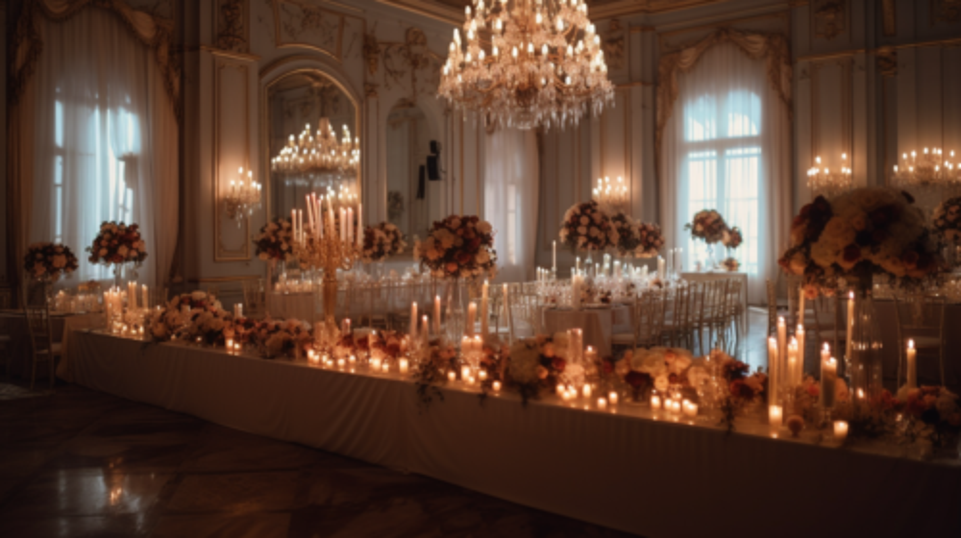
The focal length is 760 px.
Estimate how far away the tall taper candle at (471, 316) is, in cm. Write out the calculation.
Edges: (473, 301), (469, 336)
Real size ~ 20.5 cm
Size in the image = sqrt((473 - 469)**2 + (336 - 301)**2) = 35 px
Depth = focal length * real size / size in the image = 760 * 20.5 / 35 = 445.1 cm
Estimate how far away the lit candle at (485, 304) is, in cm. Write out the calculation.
Edges: (485, 278), (484, 337)
Real size ~ 36.0 cm
Size in the image = sqrt((485 - 484)**2 + (337 - 278)**2) = 59 px
Depth = focal length * real size / size in the image = 760 * 36.0 / 59 = 463.7 cm
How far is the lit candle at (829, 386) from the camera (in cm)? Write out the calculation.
Edges: (830, 357), (829, 408)
Real size ~ 22.5 cm
Size in the image = sqrt((830 - 829)**2 + (408 - 357)**2) = 51 px
Depth = focal length * real size / size in the image = 760 * 22.5 / 51 = 335.3 cm
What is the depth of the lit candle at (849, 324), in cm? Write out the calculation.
Edges: (852, 290), (847, 365)
Real size ~ 33.9 cm
Size in the image = sqrt((852 - 847)**2 + (365 - 290)**2) = 75 px
Depth = focal length * real size / size in the image = 760 * 33.9 / 75 = 343.5 cm
